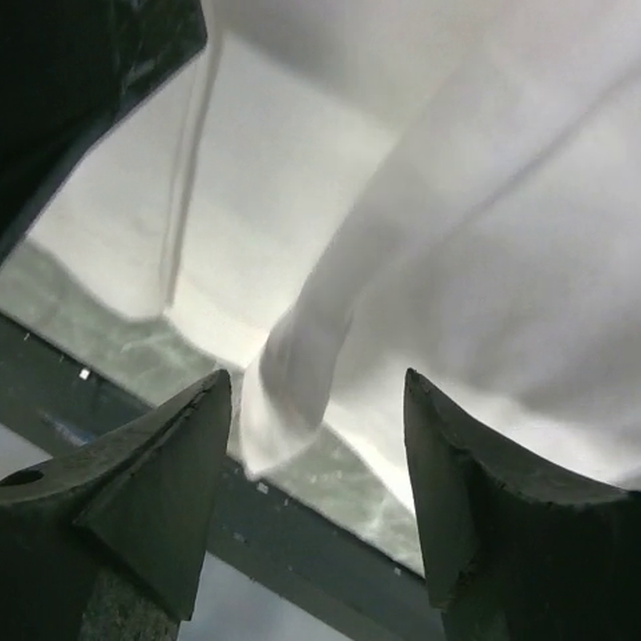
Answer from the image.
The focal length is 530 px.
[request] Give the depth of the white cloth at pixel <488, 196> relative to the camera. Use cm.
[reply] approximately 12 centimeters
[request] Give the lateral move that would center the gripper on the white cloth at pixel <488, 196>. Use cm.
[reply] right by 4 centimeters
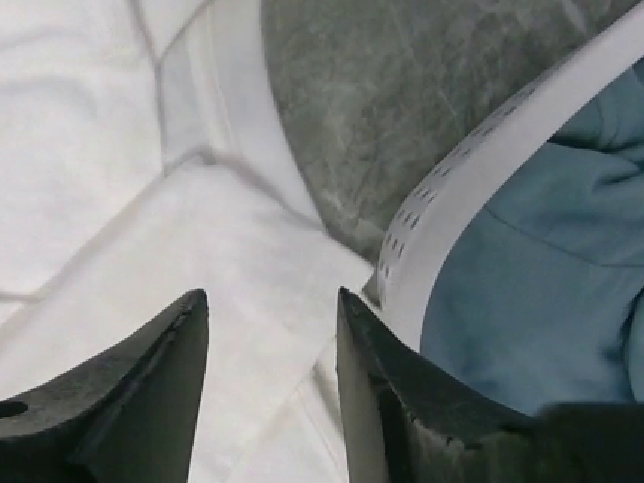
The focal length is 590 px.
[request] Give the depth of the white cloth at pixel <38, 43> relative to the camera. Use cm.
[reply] approximately 21 centimeters
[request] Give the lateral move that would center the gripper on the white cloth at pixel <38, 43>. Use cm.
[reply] left by 9 centimeters
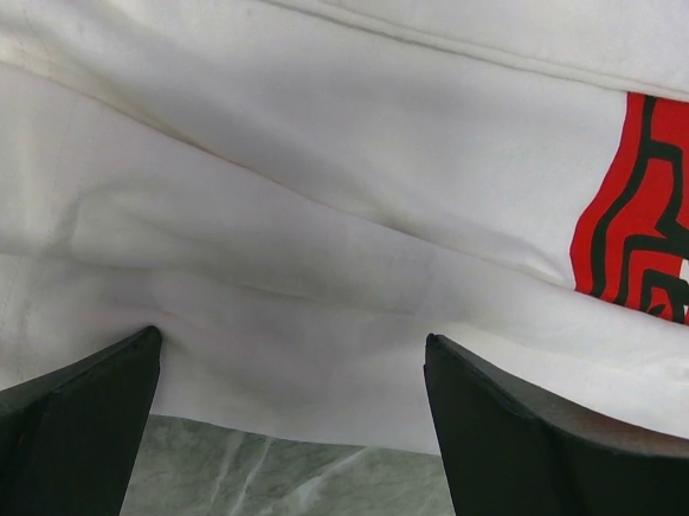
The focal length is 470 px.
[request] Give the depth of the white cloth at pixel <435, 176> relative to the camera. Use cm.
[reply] approximately 16 centimeters
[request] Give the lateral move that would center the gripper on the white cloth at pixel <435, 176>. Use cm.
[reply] right by 5 centimeters
